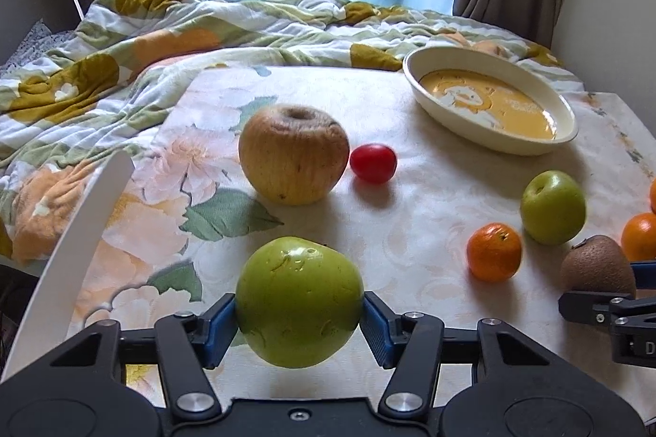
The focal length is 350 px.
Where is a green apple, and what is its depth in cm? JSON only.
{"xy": [298, 290], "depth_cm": 12.0}
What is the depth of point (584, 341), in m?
0.16
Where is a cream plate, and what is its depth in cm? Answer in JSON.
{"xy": [419, 63], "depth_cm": 34.2}
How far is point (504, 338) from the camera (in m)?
0.09
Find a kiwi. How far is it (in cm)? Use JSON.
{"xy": [596, 264], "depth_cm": 15.5}
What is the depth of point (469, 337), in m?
0.09
